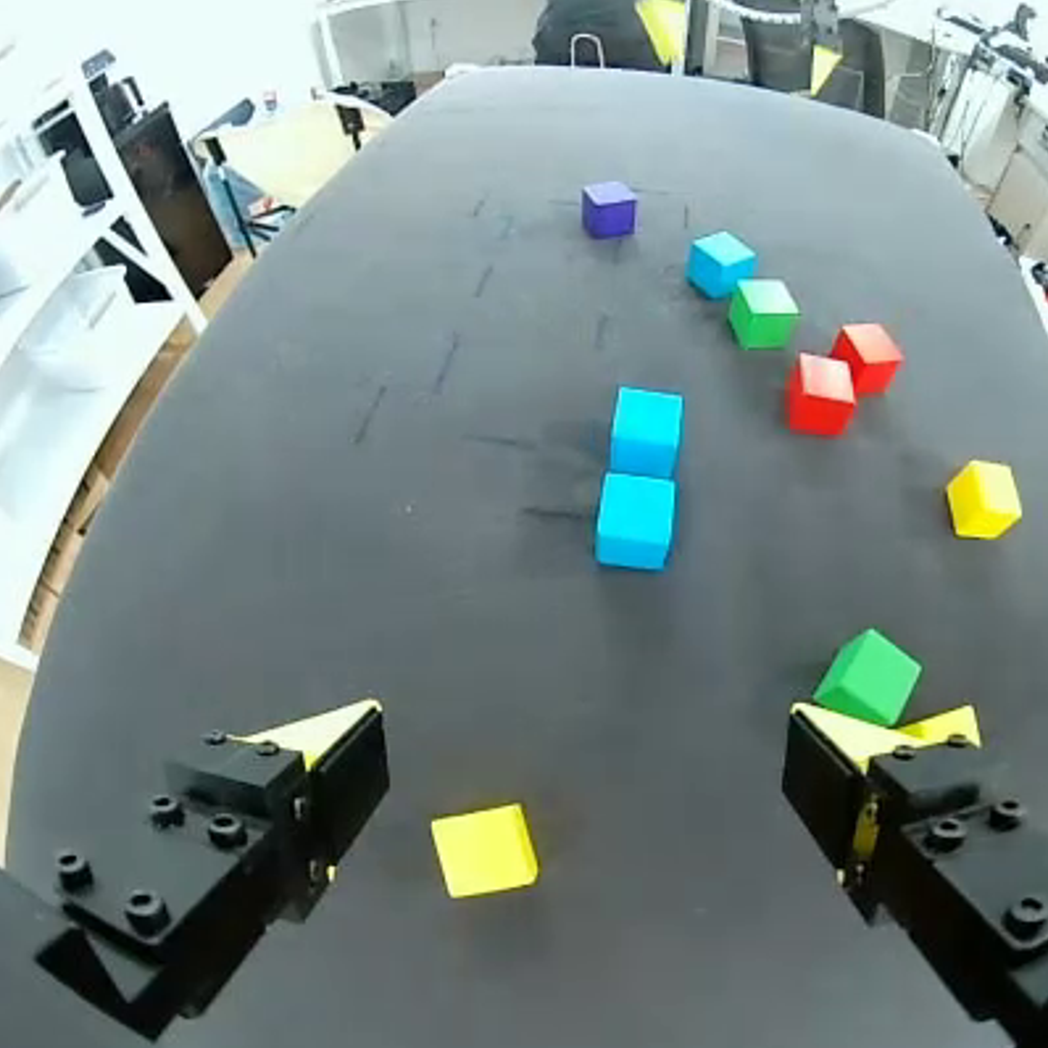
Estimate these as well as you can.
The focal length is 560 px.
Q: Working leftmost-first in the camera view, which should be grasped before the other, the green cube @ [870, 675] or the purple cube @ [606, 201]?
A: the purple cube
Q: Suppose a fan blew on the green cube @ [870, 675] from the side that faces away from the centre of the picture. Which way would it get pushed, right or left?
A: left
